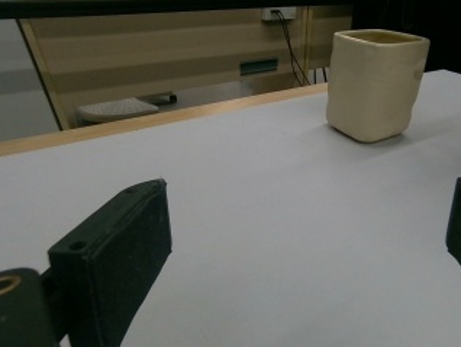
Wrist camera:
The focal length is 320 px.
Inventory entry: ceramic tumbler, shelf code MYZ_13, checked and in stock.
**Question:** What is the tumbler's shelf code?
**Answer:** MYZ_13

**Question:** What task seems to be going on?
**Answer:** The open gripper may be about to reach for something on the table, though the exact task isn't clear.

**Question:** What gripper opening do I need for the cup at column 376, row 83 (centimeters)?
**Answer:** About 9.9 cm across.

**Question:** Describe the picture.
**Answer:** A cream-colored cup stands on a white tabletop, with dark gripper fingers in the foreground and a chair and cables in the background.

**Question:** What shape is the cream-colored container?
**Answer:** It is roughly a square prism with rounded corners and an open top.

